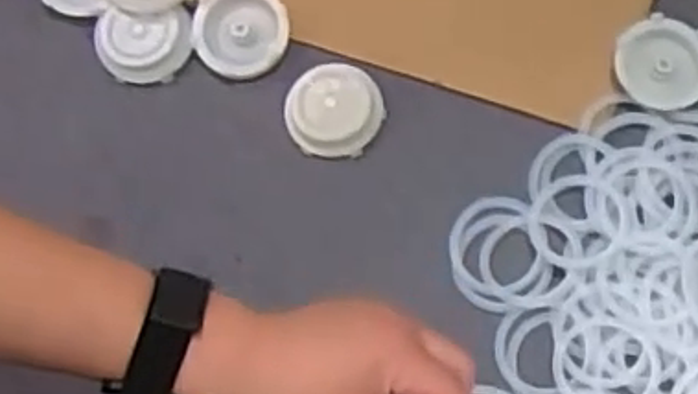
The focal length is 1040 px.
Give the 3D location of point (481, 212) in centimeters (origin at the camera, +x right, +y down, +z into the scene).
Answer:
(7.9, 0.9, 61.5)

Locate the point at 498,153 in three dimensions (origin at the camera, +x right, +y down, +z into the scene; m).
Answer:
(0.090, -0.026, 0.623)

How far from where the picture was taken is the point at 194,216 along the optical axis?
0.653 metres

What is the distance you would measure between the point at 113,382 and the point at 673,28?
0.380m

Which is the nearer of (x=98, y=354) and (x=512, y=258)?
(x=98, y=354)

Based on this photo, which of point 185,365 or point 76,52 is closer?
point 185,365

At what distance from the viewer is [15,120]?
26.96 inches

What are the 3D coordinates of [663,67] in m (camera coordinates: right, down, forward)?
(0.190, -0.079, 0.613)

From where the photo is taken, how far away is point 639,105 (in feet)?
2.007

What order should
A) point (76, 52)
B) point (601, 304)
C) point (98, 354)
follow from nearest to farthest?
1. point (98, 354)
2. point (601, 304)
3. point (76, 52)

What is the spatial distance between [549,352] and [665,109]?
16.2 centimetres

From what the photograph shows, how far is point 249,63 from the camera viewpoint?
65.9cm

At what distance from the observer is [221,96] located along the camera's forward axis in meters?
0.661

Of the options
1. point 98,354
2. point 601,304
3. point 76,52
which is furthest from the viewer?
point 76,52

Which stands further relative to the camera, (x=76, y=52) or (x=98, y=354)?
(x=76, y=52)

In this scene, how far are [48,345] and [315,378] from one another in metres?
0.110

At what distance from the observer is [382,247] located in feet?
2.051

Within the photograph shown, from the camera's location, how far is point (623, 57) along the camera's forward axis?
61.8cm

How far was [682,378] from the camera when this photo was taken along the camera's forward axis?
0.556 m

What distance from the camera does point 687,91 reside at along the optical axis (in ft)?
2.002

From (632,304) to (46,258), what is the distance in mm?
303

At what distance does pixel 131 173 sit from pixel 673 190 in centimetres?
32.9

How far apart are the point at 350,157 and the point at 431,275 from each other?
0.287 feet
